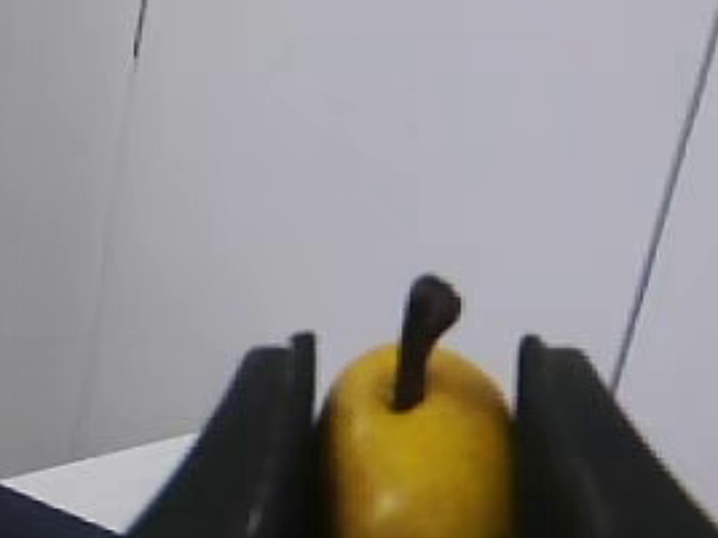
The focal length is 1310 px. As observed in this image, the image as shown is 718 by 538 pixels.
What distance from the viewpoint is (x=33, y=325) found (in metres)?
0.959

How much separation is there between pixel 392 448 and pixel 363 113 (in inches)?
22.27

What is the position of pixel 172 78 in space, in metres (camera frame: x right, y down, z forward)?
(-0.112, -0.115, 0.790)

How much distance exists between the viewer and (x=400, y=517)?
0.107 m

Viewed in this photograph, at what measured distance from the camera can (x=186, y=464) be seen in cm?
9.7

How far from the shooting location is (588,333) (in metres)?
0.586

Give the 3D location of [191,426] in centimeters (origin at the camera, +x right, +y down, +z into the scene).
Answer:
(-10.3, 9.7, 83.2)

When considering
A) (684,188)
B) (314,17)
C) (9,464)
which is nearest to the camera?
(684,188)

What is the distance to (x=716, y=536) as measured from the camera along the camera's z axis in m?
0.086

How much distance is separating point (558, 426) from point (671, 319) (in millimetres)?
466

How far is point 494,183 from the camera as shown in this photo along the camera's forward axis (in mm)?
611

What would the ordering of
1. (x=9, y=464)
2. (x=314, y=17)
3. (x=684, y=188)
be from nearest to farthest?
(x=684, y=188), (x=314, y=17), (x=9, y=464)

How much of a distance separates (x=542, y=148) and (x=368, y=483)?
489mm

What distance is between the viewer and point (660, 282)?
0.551m

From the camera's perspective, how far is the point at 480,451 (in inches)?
4.47

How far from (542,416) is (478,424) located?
15 millimetres

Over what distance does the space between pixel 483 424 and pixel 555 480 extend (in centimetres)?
2.3

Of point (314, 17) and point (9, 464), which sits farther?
point (9, 464)

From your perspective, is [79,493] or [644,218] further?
[79,493]

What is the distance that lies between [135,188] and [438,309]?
2.432 ft

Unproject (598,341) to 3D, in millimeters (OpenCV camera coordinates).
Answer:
(106, 32, 582)

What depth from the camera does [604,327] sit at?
22.74 inches

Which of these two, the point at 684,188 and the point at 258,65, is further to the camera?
the point at 258,65
